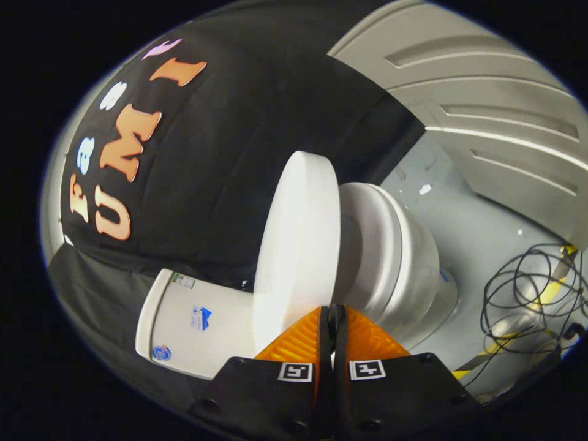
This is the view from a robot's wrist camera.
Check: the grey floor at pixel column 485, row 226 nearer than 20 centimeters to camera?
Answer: no
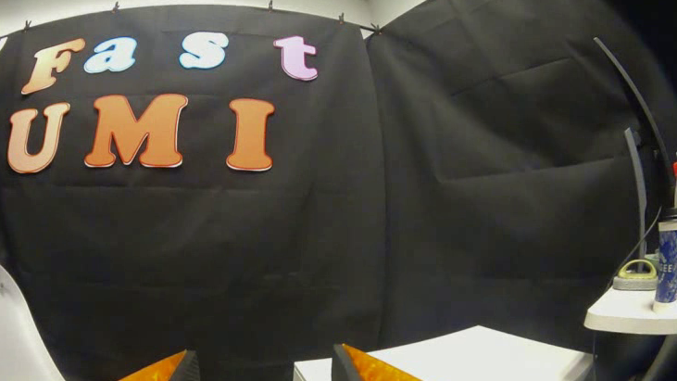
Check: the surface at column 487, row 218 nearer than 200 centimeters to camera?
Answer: yes
